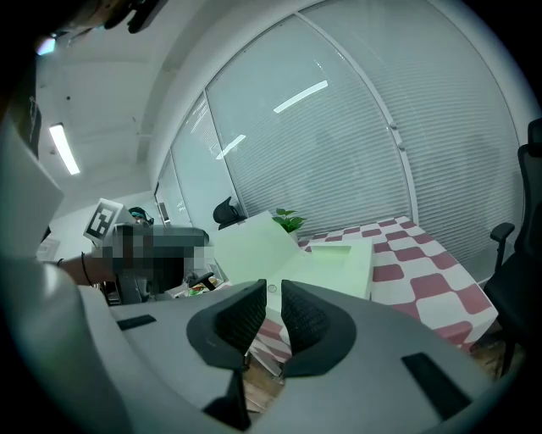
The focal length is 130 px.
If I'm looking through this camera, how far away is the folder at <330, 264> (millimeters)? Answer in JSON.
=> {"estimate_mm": 403}
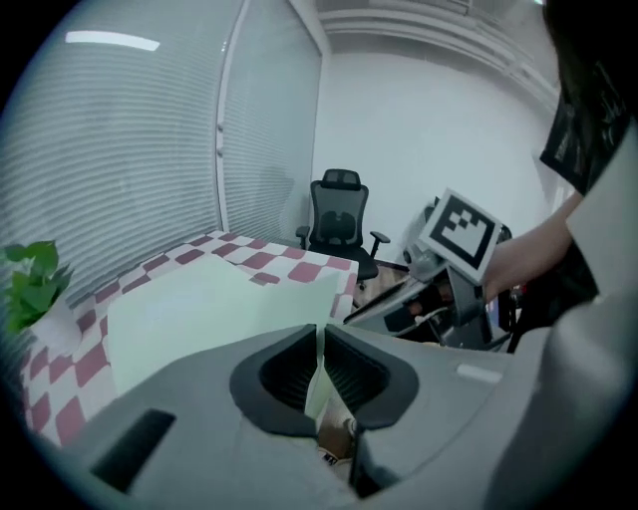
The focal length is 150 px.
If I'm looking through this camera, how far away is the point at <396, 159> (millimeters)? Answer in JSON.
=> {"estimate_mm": 1334}
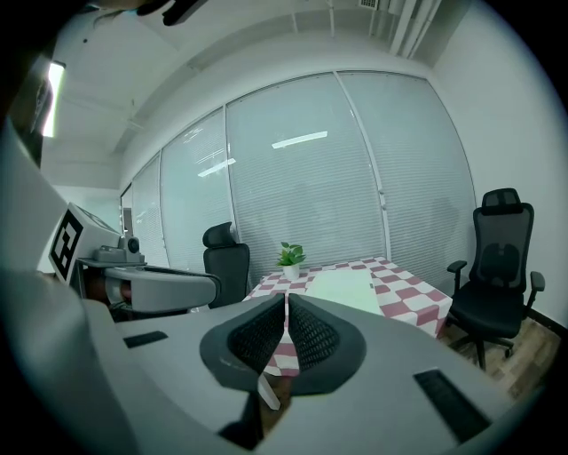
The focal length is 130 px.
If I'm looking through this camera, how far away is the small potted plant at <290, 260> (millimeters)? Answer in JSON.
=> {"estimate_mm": 764}
